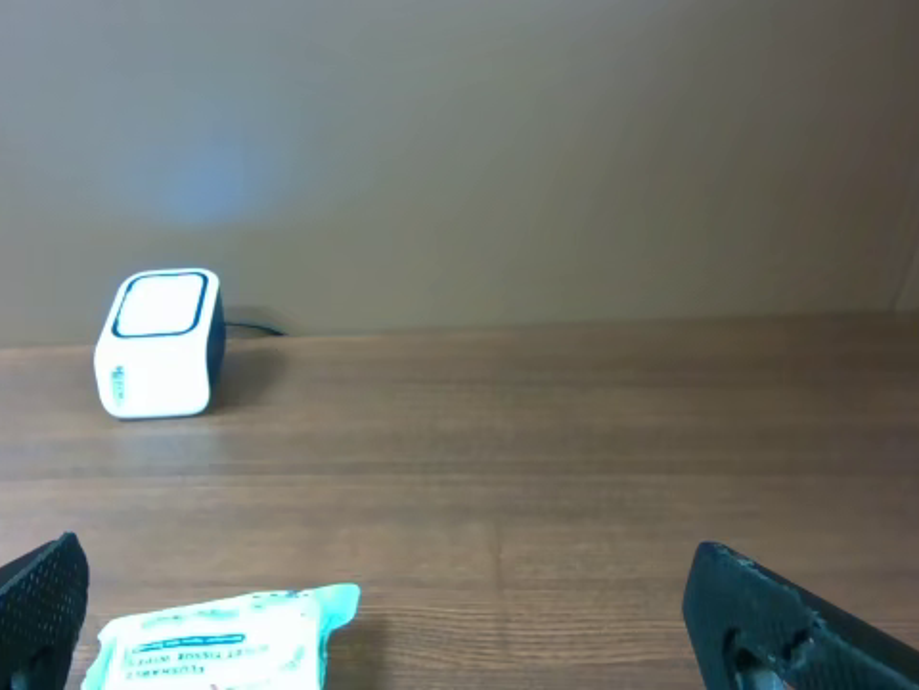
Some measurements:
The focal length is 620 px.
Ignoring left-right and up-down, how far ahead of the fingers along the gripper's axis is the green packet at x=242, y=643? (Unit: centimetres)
Around 11.5 cm
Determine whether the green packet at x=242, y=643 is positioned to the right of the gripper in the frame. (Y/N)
N
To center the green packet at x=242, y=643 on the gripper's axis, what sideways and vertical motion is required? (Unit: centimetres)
Left: 6.3 cm and down: 15.6 cm
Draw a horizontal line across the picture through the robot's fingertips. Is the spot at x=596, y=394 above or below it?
Above
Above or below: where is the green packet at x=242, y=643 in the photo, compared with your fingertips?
Below
